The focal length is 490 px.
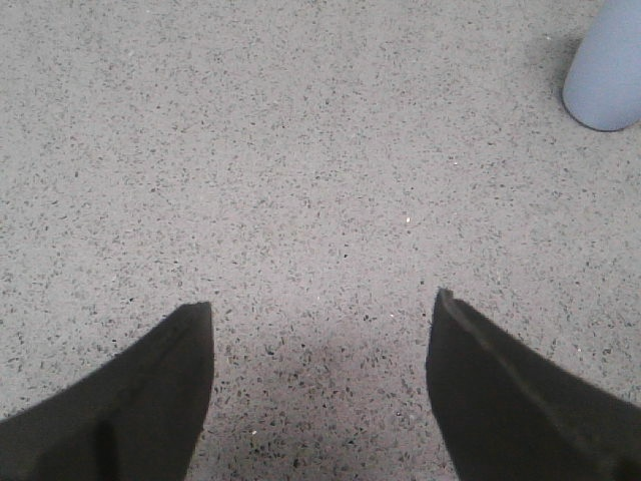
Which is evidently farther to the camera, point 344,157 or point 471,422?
point 344,157

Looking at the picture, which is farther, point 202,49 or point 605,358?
point 202,49

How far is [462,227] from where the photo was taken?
12.24 inches

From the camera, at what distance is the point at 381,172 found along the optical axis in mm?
325

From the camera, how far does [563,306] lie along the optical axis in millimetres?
292

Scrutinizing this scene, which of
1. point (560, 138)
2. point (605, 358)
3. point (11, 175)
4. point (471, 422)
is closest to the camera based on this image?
point (471, 422)

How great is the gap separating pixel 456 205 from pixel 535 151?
0.076 m

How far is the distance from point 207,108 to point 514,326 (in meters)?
0.240

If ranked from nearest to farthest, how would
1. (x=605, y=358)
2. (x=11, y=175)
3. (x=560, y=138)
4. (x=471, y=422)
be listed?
(x=471, y=422) < (x=605, y=358) < (x=11, y=175) < (x=560, y=138)

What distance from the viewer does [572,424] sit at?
0.217ft

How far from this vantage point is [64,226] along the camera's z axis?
11.48 inches

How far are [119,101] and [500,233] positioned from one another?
26.7 centimetres

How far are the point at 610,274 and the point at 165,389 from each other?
0.298 metres

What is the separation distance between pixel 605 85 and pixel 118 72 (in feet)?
1.075

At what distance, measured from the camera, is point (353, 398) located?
259mm

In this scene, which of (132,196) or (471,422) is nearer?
(471,422)

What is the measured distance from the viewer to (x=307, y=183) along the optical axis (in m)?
0.318

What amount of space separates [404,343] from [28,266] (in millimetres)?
216

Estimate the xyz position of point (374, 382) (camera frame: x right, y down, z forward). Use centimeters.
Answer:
(2.8, 8.8, 26.4)

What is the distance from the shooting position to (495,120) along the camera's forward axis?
13.91 inches

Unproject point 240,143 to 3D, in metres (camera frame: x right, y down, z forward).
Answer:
(-0.054, -0.050, 0.328)

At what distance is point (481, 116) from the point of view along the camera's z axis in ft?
1.161

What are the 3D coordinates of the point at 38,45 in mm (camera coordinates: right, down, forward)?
(-202, -123, 354)
